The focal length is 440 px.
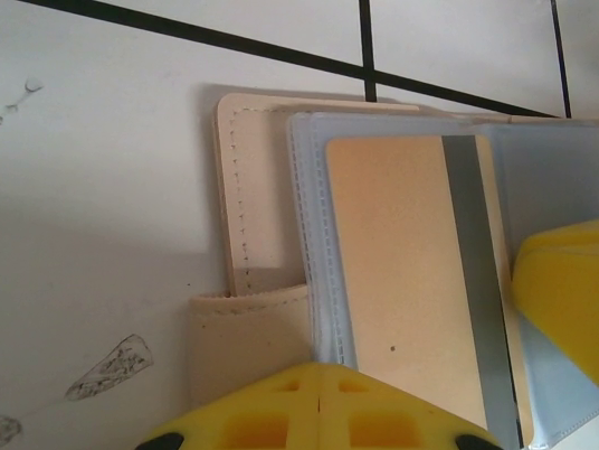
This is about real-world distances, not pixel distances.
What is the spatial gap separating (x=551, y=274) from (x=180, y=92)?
0.10 m

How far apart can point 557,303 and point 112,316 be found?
0.324ft

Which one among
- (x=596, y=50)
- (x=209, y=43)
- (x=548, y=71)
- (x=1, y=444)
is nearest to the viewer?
(x=1, y=444)

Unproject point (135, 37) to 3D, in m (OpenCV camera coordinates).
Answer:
(-0.034, -0.039, 0.093)

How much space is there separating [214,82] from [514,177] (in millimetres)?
94

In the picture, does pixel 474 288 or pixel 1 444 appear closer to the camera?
pixel 1 444

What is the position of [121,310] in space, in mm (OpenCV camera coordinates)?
(-34, 16, 84)

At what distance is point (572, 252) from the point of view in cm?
10.4

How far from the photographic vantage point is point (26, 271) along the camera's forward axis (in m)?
0.08

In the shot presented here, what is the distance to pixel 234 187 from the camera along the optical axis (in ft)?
0.32

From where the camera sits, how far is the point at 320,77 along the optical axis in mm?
114

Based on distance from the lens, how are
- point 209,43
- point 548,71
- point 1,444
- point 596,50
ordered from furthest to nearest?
point 596,50
point 548,71
point 209,43
point 1,444

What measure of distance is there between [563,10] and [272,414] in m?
0.20

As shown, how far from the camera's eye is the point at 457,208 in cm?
11.5

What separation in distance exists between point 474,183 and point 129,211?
8.8cm

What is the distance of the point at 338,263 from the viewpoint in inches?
3.77

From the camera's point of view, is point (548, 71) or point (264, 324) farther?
point (548, 71)

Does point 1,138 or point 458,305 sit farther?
point 458,305

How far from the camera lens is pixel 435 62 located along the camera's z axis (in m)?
0.14

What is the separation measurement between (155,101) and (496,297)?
9.9cm

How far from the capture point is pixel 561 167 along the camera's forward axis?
149mm

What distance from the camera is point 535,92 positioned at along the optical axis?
16.2 cm

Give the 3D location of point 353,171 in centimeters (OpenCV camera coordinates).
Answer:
(1.2, -1.2, 10.0)
